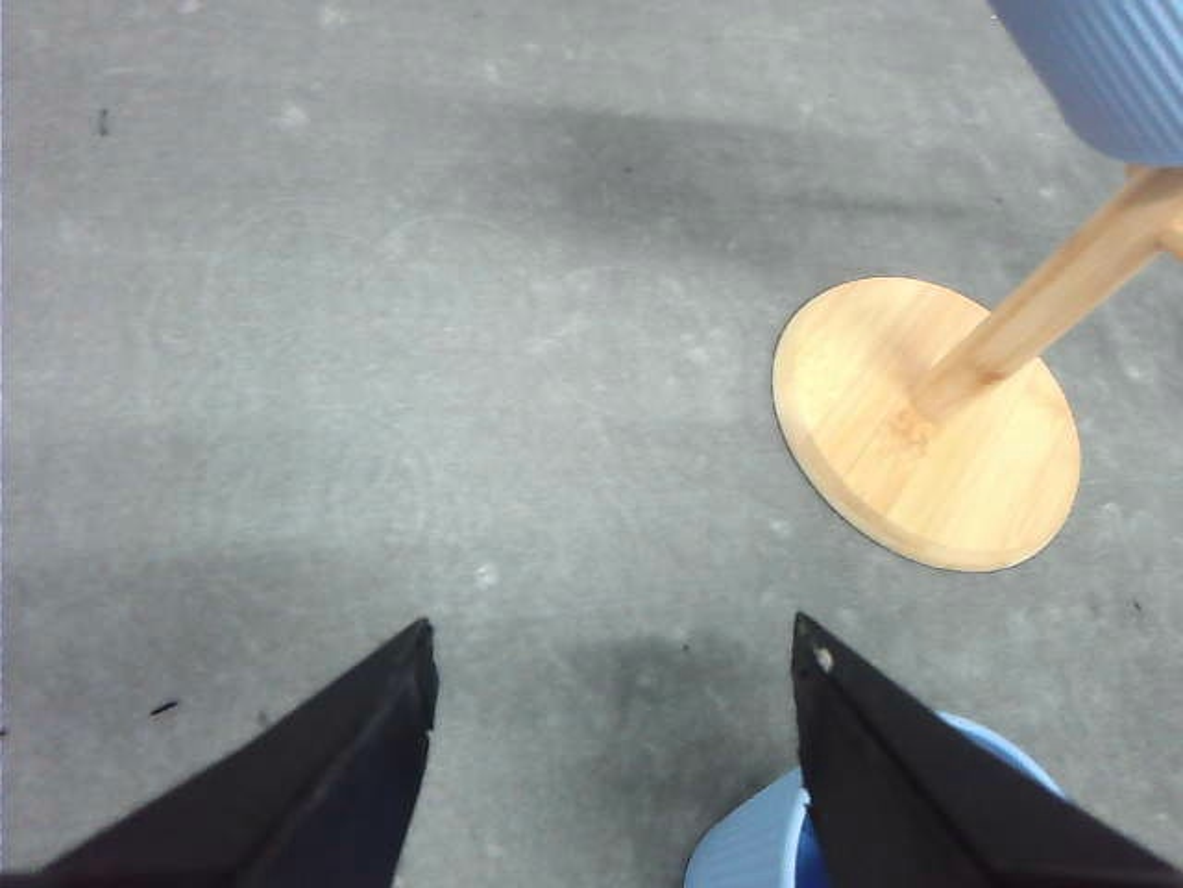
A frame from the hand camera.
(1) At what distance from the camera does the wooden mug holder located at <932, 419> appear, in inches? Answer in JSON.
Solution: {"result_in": 14.9}
